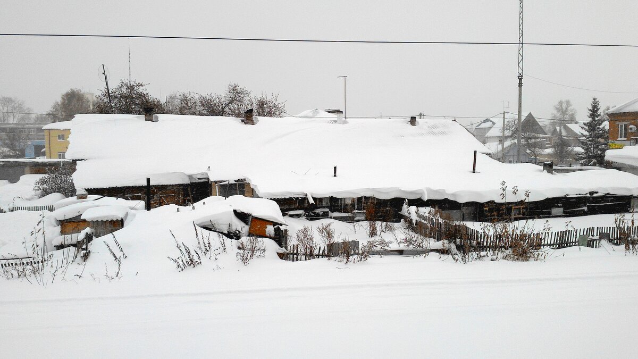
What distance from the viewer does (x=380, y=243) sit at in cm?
818

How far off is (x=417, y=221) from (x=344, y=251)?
13.8 ft

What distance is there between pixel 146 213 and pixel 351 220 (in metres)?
6.71

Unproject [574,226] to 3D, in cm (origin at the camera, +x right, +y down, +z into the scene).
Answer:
(834, 153, 1173)

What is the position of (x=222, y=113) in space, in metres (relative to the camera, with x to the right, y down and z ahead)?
(-9.58, -6.54, 35.69)

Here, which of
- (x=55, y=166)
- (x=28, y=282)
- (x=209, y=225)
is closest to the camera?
(x=28, y=282)

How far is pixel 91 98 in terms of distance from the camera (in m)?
55.3

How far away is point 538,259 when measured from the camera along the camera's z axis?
7.34 metres

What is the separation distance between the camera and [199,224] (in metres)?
7.89

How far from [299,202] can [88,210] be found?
6.34m

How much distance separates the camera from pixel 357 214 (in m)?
13.0

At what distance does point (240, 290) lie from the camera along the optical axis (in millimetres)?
5715

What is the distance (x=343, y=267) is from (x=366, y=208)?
6.32 m

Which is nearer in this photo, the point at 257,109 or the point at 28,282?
the point at 28,282

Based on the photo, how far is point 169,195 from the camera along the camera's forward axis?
16.4m

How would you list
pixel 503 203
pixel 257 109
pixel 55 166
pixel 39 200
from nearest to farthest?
pixel 503 203
pixel 39 200
pixel 55 166
pixel 257 109

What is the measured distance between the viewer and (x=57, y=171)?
23750mm

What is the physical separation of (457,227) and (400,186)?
492 centimetres

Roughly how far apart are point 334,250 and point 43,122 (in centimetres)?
5307

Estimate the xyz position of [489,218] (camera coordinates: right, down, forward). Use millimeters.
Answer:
(5961, 1376, 12578)

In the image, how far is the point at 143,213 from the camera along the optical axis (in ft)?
30.5

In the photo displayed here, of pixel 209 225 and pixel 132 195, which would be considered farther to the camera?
pixel 132 195

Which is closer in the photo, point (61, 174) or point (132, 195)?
point (132, 195)
